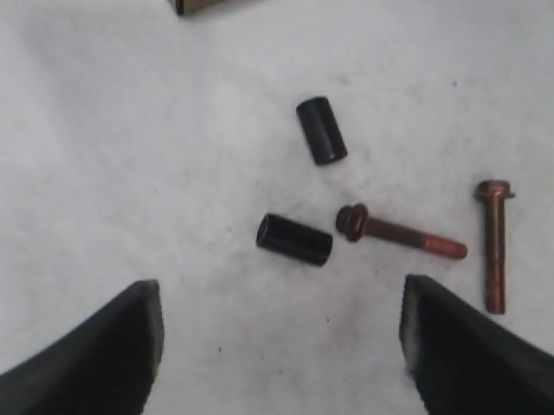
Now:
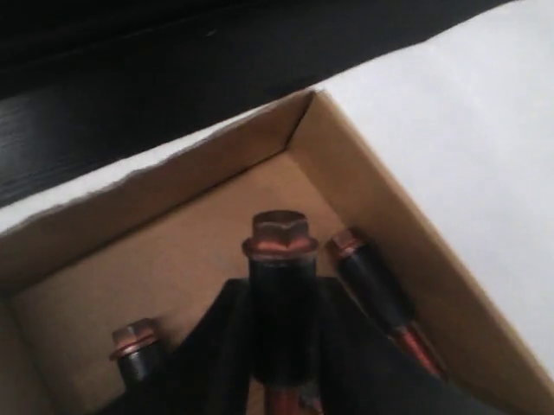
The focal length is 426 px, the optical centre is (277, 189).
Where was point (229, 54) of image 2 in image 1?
out of view
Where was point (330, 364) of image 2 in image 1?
on the gripper
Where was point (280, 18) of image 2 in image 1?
out of view
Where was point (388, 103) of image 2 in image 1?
out of view
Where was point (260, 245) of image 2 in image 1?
moved
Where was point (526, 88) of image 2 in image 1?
out of view
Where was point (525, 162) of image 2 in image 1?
out of view
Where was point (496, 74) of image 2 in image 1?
out of view
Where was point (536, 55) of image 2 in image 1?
out of view
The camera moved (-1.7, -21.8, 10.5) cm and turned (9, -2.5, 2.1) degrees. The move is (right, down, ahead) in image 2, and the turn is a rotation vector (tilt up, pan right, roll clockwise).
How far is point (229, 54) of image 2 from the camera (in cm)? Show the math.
In image 1: out of view, so can't triangulate
Depth ≈ 22.8 cm
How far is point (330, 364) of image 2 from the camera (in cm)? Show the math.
In image 1: it moves with the camera, so can't triangulate
Depth ≈ 9.0 cm
